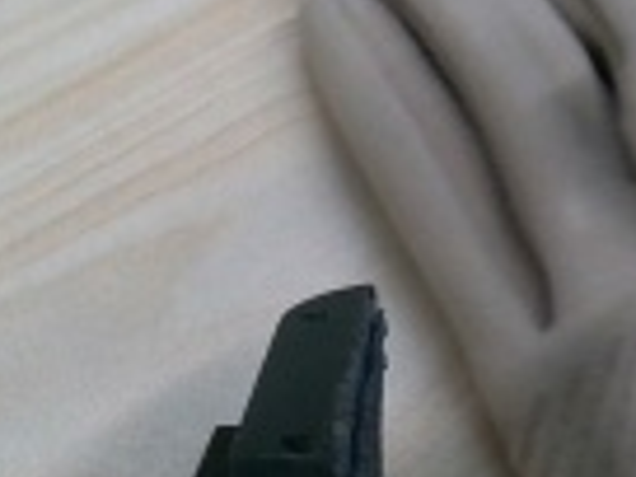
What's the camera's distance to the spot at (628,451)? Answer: approximately 10.4 centimeters
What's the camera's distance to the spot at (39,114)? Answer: approximately 15.3 centimeters
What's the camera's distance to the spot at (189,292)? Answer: approximately 13.9 centimeters
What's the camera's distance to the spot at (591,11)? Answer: approximately 14.2 centimeters
